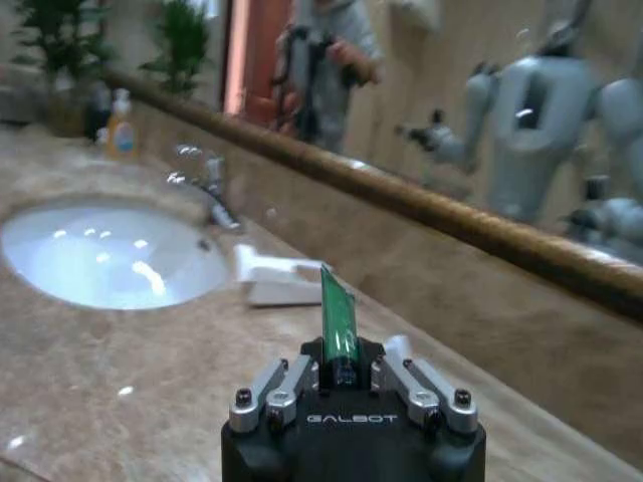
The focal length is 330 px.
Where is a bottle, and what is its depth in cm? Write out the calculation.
Position in the image: (122, 135)
Endpoints: (108, 125), (133, 125)
Apparent size = 133 − 108 = 25 px
Physical size ≈ 7.7 cm
Depth = focal length × physical size ÷ apparent size = 330 × 7.7 ÷ 25 = 101.6 cm
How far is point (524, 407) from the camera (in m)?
0.421
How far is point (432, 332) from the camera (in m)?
0.523
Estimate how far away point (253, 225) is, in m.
0.785
